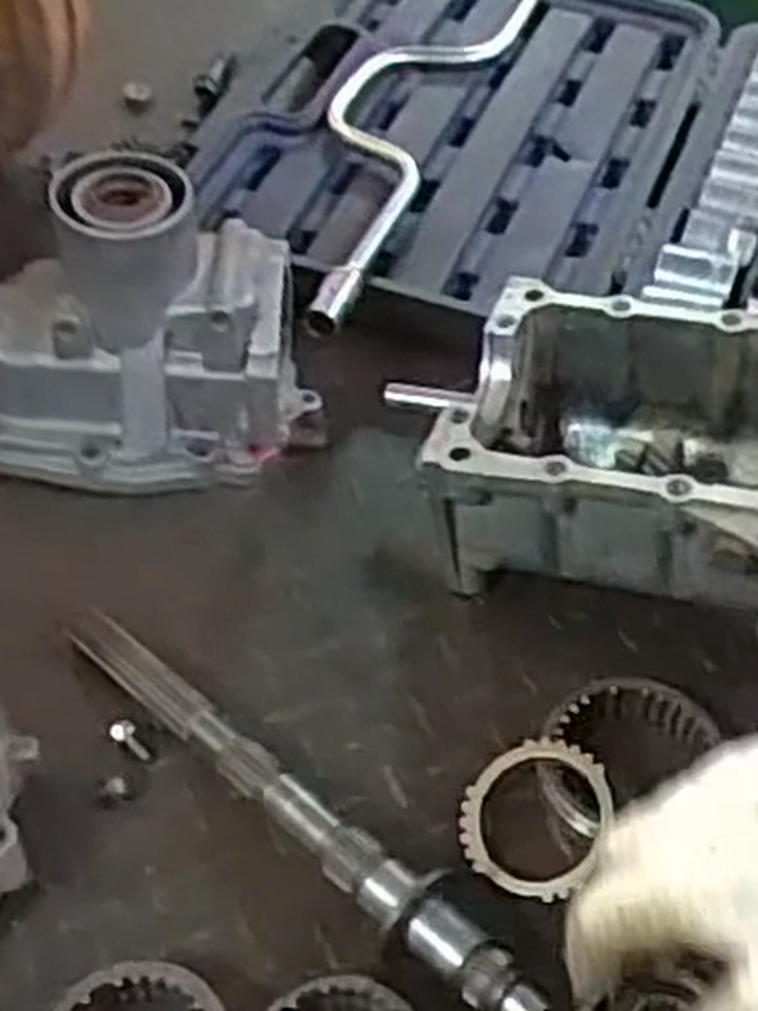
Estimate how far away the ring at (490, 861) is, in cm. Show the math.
Edge pixels: (574, 745), (505, 892)
Physical span ≈ 6.9 cm
Apparent span = √((574 - 505)² + (892 - 745)²) = 162 px
Focal length ≈ 1300 px
Depth = focal length · physical span / apparent span = 1300 · 6.9 / 162 = 55.4 cm
